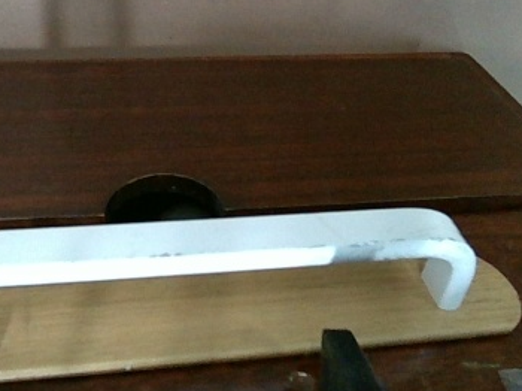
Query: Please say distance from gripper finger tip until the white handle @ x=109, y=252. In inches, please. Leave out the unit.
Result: 1.6
